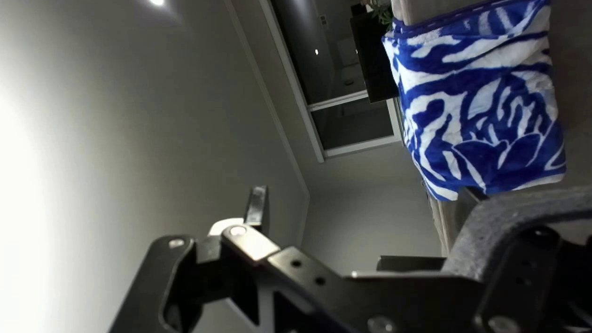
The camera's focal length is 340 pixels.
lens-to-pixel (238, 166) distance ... 3.54 m
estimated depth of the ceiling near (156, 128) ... 2.51 m
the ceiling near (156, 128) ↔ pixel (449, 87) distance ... 2.10 m
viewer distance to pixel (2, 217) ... 1.48 m
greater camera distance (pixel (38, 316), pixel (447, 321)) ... pixel (38, 316)
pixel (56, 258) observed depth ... 1.65 m
